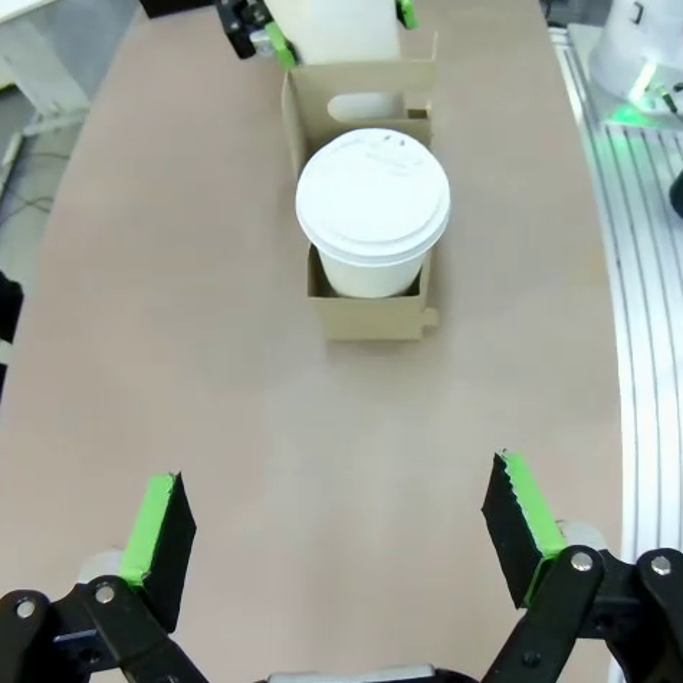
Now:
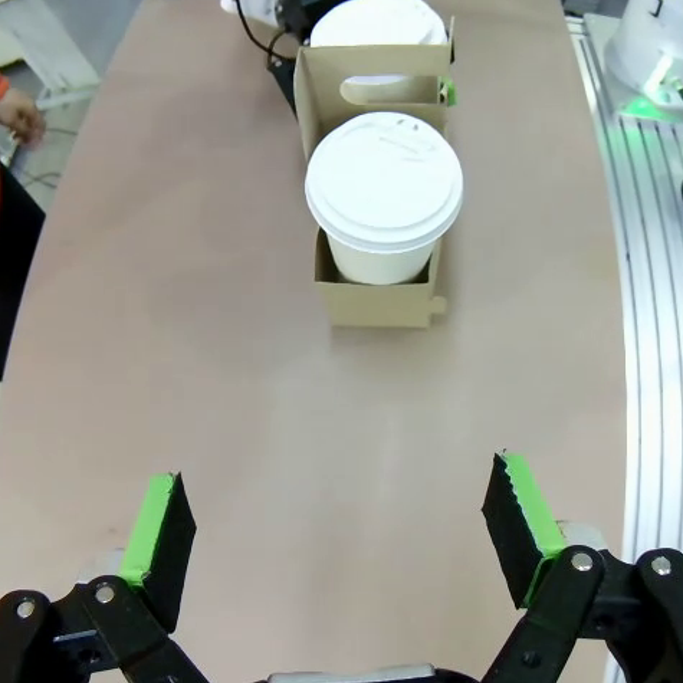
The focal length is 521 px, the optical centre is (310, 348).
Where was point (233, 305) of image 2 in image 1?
[228, 321]
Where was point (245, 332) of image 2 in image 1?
[240, 348]
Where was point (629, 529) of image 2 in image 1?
[628, 530]
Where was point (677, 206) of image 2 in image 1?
[666, 211]
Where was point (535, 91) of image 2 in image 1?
[521, 102]
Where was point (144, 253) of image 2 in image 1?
[139, 272]
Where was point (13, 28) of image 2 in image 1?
[4, 53]
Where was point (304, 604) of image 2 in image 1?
[304, 615]
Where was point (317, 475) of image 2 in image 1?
[314, 486]
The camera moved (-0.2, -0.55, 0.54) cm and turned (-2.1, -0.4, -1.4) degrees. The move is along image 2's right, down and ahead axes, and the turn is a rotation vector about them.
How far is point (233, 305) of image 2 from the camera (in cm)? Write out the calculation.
Same point in image 1: (228, 321)
Lens distortion: small
With the camera's turn undone = (228, 321) rotated by (2.1, 0.4, 1.4) degrees = (232, 300)
Shift in y = 300 - 305 = -5 px, too small to triangulate
Depth ≈ 48.1 cm
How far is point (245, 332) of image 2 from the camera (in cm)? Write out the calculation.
Same point in image 1: (240, 348)
Lens distortion: small
With the camera's turn undone = (240, 348) rotated by (2.1, 0.4, 1.4) degrees = (244, 327)
Shift in y = 327 - 332 = -5 px, too small to triangulate
Depth ≈ 47.0 cm
